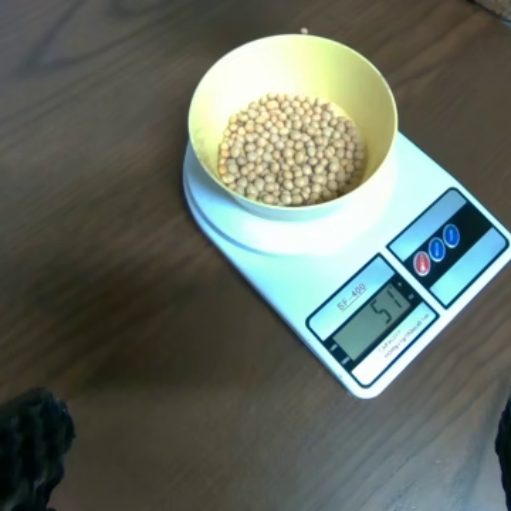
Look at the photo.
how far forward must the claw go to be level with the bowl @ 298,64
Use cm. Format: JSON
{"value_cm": 25.0}
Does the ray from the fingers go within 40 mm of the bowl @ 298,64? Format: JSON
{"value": false}
